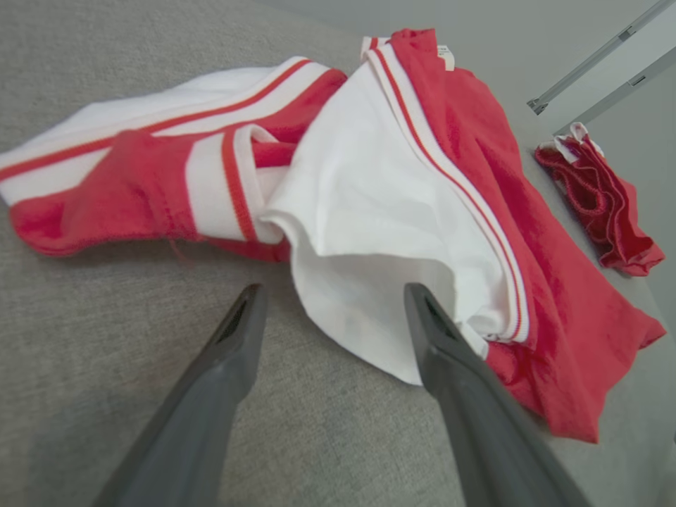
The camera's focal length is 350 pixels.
Question: quick check: the spot at (536, 225) or the spot at (653, 417) closer to cam?
Answer: the spot at (536, 225)

Question: quick check: the spot at (534, 302) or the spot at (589, 303) closer to cam?
Answer: the spot at (534, 302)

Question: quick check: the spot at (198, 177) or the spot at (474, 296) closer to cam?
Answer: the spot at (198, 177)

Question: What depth would a depth sensor at the camera report for the spot at (305, 67)? Give it in cm. Roughly is fine.
Answer: 17 centimetres

Question: How far is the spot at (589, 303) from the spot at (536, 225)? Give it in cm. Roughly is fine.
Answer: 7 centimetres

Question: Distance, the spot at (474, 296) to the spot at (653, 417)? Give it in cm. Roughly is fine.
Answer: 28 centimetres

